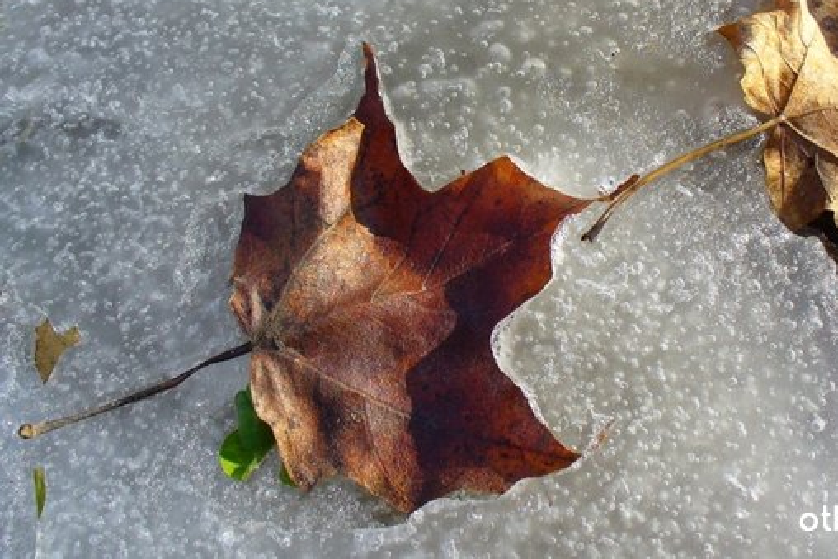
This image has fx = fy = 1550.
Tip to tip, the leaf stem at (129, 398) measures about 5.9 cm.
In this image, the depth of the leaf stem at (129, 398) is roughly 37.1 cm.
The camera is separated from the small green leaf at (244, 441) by 36.6 cm.
